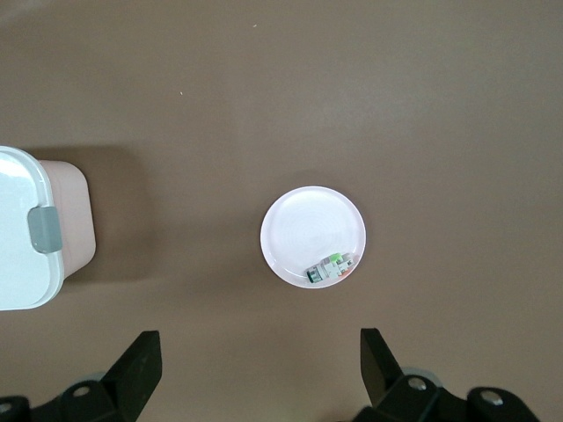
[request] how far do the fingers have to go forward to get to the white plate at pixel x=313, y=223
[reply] 44.3 cm
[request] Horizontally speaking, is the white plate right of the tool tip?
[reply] Yep
